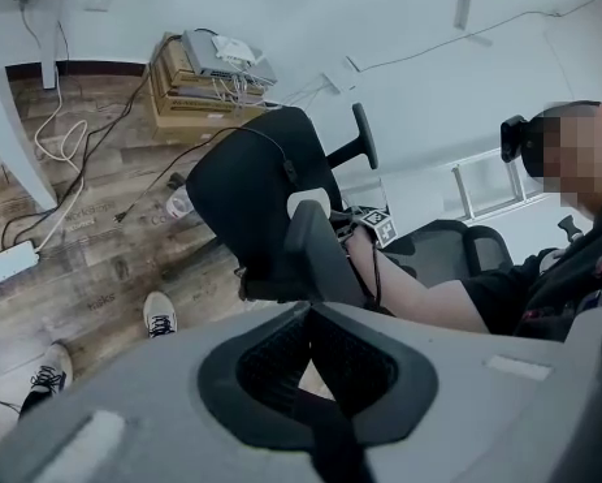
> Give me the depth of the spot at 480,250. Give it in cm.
60 centimeters.
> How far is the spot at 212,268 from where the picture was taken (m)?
0.83 meters.
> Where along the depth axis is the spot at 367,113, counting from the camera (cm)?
118 centimeters.
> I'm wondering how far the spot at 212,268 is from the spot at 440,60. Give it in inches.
71 inches.
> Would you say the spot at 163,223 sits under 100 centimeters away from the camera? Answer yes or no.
Yes.
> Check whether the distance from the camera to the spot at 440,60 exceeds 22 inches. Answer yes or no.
Yes.
